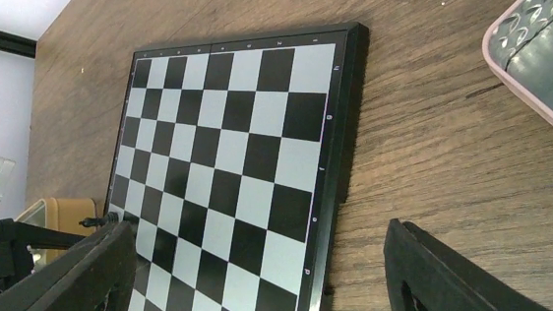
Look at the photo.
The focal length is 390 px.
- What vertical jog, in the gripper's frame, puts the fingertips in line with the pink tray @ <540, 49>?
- up: 2.0 centimetres
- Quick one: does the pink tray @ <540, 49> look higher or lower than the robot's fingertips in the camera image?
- higher
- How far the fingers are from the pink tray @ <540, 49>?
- 17.2 centimetres
